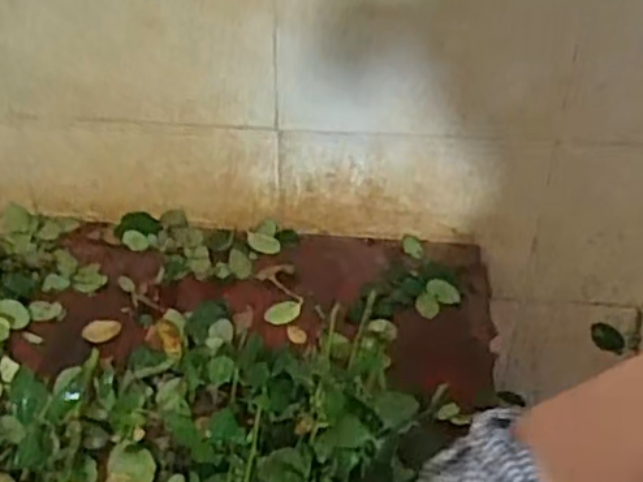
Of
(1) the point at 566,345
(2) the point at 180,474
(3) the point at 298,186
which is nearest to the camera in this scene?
(2) the point at 180,474

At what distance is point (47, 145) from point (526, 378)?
2.534ft

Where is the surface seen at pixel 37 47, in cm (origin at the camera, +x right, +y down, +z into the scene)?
(-33.5, -22.7, 98.1)

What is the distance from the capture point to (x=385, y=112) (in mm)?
1036

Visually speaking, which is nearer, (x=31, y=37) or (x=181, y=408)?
(x=181, y=408)

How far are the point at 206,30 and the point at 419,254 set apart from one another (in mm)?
397

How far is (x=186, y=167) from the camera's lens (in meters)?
1.08

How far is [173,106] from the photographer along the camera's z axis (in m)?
1.03

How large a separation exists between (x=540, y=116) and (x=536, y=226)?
0.17 meters

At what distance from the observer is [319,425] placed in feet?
2.38

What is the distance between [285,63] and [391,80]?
130 millimetres

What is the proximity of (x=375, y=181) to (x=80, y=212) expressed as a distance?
16.13 inches

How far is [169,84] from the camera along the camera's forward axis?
3.317 feet

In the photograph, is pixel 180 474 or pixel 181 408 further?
pixel 181 408

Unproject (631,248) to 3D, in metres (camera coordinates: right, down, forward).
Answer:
(0.417, 0.010, 1.123)

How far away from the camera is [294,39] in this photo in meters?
1.00

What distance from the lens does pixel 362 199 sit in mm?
1102

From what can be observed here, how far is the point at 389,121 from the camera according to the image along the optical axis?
104.0cm

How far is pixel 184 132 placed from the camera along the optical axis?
1049 mm

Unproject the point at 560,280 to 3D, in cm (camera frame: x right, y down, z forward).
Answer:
(33.5, 5.7, 117.1)

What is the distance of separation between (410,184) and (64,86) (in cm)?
45.1

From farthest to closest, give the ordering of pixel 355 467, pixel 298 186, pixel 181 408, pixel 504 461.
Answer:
pixel 298 186, pixel 181 408, pixel 355 467, pixel 504 461
